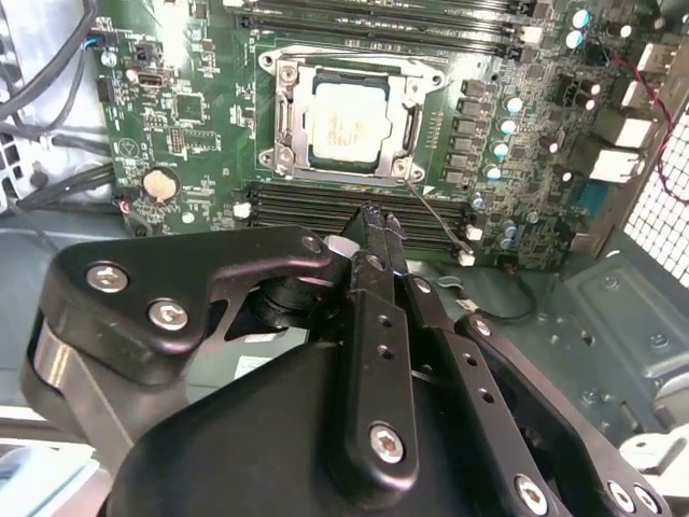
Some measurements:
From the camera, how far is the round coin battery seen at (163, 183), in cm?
About 26.6cm.

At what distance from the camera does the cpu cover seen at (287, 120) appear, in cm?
About 24.4cm.

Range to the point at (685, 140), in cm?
About 20.5cm.

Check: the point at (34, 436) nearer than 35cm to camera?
Yes.

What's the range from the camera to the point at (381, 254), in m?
About 0.131m.

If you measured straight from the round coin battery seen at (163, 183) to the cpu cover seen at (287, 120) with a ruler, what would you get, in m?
About 0.090m.

